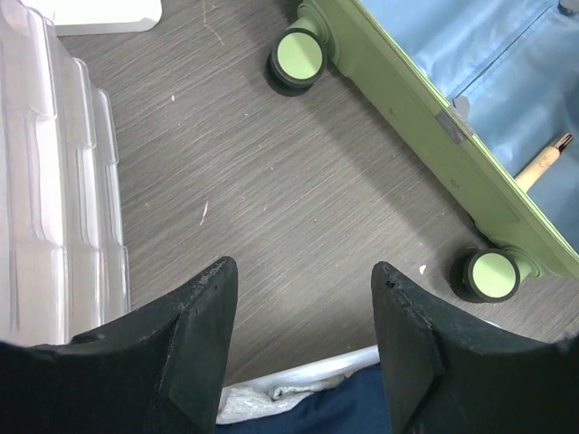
[request] dist the surface at (124, 224) to the surface at (344, 289) (cm)? No need to be exact.
[reply] 23
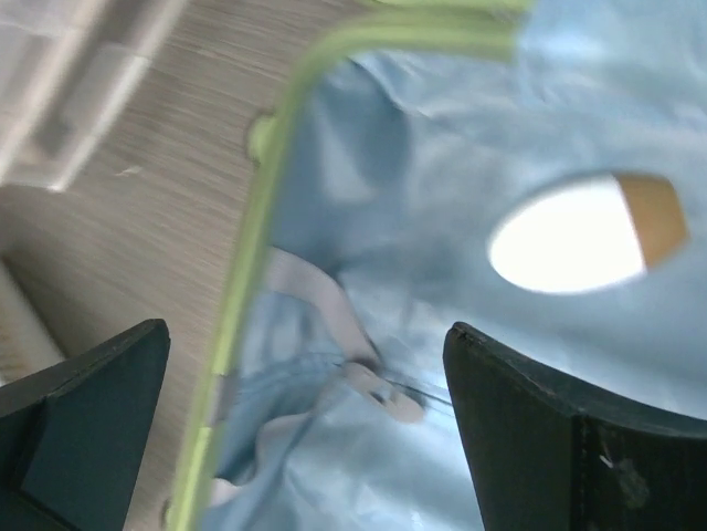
[request] dist the surface at (442, 401) to the surface at (232, 69) (cm)? No need to be exact.
[reply] 30
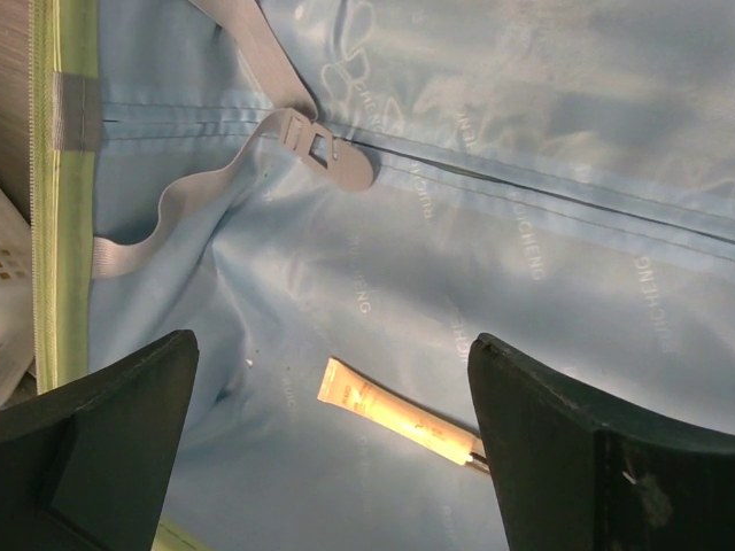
[request] dist the surface at (61, 488) to the surface at (351, 187) (cm)? No need to be exact.
[reply] 22
